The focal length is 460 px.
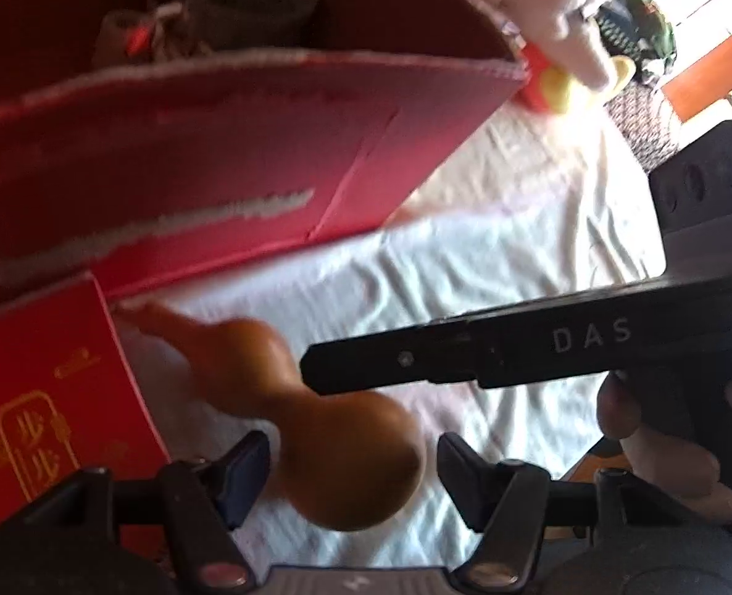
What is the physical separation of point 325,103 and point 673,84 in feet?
5.197

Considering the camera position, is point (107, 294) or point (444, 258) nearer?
point (107, 294)

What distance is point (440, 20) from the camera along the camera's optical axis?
16.7 cm

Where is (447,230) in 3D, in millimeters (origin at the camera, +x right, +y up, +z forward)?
(50, 41, 276)

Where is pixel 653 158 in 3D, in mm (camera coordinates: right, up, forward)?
(745, 374, 989)

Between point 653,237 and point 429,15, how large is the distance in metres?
0.377

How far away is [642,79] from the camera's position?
98.6cm

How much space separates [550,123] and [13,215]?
0.429 meters

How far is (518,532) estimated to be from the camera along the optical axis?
70mm

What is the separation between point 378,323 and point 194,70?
0.543 ft

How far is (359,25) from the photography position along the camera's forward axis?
20.7 cm

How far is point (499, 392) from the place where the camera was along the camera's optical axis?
0.251 metres

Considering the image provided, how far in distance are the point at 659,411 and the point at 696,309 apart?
0.060 meters

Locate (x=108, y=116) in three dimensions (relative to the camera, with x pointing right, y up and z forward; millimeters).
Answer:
(-54, 39, 81)

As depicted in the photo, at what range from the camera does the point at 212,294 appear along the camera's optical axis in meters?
0.198

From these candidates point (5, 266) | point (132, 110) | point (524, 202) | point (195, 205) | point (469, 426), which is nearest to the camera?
point (132, 110)

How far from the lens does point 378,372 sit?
14.0 centimetres

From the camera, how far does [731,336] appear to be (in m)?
0.088

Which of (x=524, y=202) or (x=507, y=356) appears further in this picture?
(x=524, y=202)

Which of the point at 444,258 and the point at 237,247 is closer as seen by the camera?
the point at 237,247

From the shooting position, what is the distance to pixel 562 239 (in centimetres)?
33.0

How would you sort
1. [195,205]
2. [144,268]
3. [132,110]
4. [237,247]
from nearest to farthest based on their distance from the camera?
1. [132,110]
2. [195,205]
3. [144,268]
4. [237,247]
